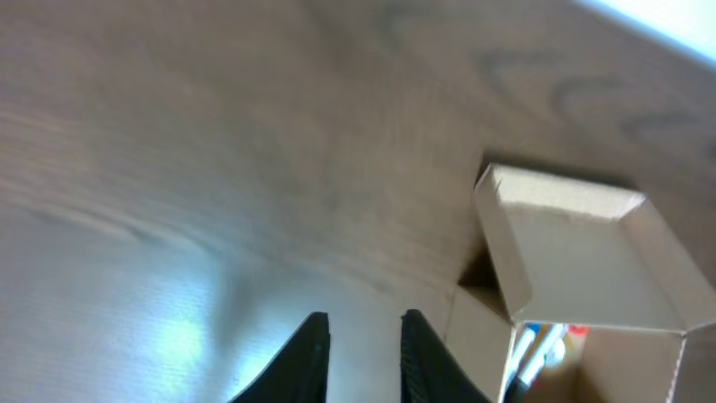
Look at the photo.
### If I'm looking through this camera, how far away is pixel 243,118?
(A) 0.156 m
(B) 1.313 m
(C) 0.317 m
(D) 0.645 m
C

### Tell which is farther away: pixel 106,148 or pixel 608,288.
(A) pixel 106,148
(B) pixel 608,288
B

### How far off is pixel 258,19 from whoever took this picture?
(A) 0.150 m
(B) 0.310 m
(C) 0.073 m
B

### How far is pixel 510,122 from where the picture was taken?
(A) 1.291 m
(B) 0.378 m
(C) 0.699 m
B

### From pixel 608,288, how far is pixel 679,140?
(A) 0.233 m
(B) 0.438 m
A

